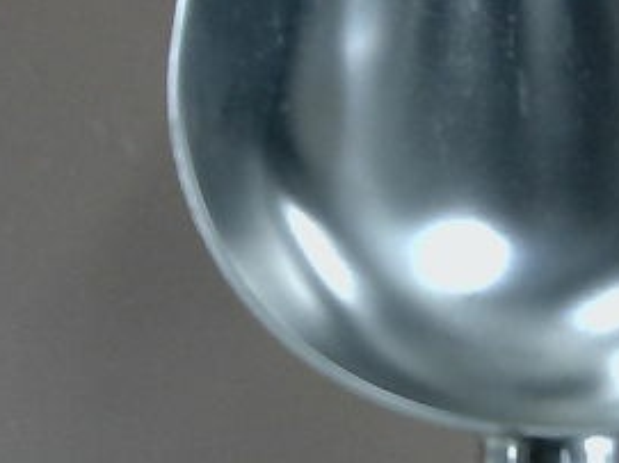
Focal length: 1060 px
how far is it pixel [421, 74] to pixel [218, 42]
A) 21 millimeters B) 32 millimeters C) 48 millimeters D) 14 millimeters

B)

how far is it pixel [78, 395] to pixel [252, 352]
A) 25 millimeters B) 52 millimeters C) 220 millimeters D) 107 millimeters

B)

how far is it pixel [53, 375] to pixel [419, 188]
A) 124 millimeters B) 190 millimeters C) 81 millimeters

B)

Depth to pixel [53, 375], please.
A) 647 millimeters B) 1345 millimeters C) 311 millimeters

C)

